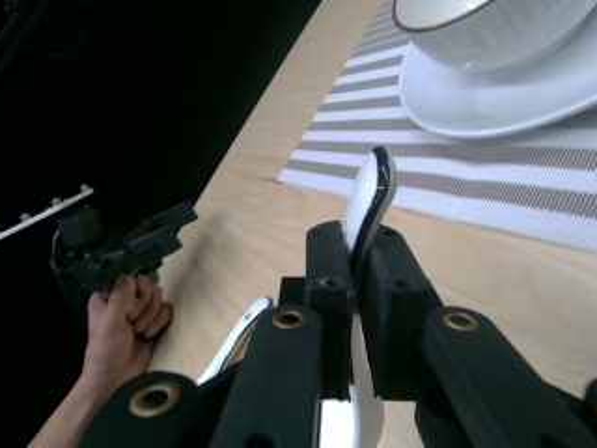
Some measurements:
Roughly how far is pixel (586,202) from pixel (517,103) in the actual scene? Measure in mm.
70
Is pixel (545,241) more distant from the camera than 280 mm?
no
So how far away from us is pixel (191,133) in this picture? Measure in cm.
111.7
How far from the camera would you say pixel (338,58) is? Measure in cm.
44.1
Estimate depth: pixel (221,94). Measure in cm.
112.7
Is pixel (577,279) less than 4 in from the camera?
no
